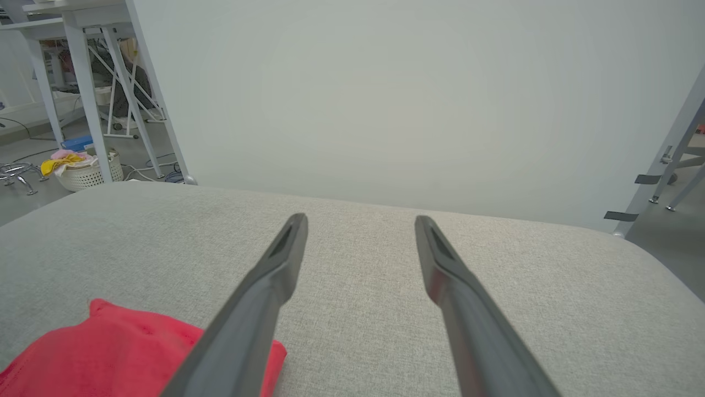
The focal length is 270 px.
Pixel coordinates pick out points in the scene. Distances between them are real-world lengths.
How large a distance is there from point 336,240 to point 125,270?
26.7 centimetres

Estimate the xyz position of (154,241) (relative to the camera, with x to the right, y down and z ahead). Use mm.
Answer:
(-279, 62, 376)

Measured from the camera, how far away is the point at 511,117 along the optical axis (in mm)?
541

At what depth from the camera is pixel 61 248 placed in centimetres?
36.8

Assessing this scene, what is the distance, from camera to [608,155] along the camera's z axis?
52.8cm

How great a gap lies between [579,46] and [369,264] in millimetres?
528

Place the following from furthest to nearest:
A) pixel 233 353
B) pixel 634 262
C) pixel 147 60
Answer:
pixel 147 60, pixel 634 262, pixel 233 353

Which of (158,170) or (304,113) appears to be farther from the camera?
(158,170)

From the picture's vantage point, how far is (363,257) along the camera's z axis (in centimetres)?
34.4

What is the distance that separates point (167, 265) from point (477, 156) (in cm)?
60.0

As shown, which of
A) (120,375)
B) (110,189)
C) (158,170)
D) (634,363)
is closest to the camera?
(120,375)

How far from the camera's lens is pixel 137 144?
1968 millimetres

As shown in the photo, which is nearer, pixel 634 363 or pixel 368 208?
pixel 634 363

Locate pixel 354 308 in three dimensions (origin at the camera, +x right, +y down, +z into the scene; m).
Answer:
(0.003, 0.115, 0.279)

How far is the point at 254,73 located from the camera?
25.10 inches

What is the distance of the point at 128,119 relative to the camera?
6.758 feet

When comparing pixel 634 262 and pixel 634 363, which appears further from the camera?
pixel 634 262

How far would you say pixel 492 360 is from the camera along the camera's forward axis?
0.058 meters

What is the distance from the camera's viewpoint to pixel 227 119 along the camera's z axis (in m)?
0.724

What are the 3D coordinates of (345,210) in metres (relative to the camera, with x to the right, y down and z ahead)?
(-0.010, 0.022, 0.457)

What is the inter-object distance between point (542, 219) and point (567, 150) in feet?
0.560

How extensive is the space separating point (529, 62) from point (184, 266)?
2.133ft

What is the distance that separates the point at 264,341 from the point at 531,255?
39.1cm
